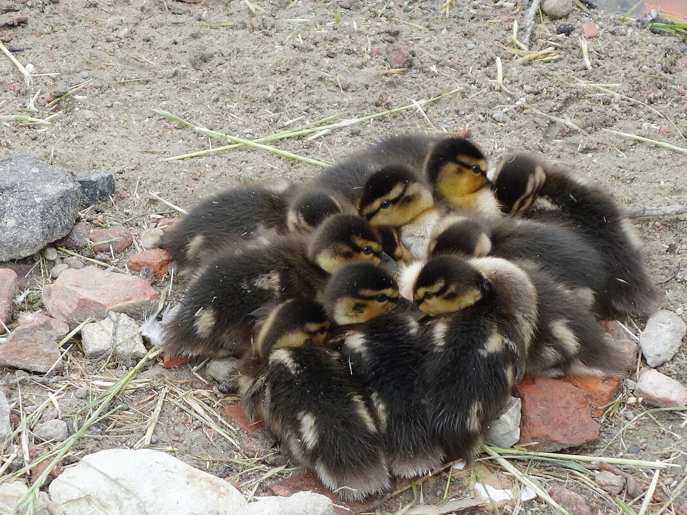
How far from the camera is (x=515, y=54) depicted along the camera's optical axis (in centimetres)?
480

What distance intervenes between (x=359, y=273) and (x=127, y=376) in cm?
95

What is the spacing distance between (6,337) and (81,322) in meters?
0.27

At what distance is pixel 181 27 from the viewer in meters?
4.98

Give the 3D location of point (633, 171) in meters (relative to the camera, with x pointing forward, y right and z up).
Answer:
(4.02, 1.47, 0.44)

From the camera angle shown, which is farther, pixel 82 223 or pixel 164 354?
pixel 82 223

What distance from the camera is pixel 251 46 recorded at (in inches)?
190

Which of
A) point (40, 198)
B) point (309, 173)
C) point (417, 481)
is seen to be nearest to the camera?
point (417, 481)

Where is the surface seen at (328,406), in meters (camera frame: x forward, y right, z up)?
(2.51, -0.05, -0.47)

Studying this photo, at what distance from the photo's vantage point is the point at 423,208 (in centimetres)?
324

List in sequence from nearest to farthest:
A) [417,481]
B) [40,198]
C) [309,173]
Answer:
1. [417,481]
2. [40,198]
3. [309,173]

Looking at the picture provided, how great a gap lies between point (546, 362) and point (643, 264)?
2.56ft

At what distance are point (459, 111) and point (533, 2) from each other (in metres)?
1.13

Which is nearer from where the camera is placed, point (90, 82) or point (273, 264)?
point (273, 264)

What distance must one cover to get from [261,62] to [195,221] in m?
1.67

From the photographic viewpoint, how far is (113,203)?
3801 millimetres

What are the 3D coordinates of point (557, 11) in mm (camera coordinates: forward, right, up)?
(5046, 1362, 1560)

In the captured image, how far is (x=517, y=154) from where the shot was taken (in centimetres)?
356

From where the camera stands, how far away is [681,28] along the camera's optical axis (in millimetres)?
5022

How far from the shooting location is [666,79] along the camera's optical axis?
4.62 metres

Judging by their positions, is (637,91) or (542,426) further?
(637,91)

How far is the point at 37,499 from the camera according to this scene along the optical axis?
7.47 ft

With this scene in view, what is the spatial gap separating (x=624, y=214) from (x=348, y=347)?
1.45 metres
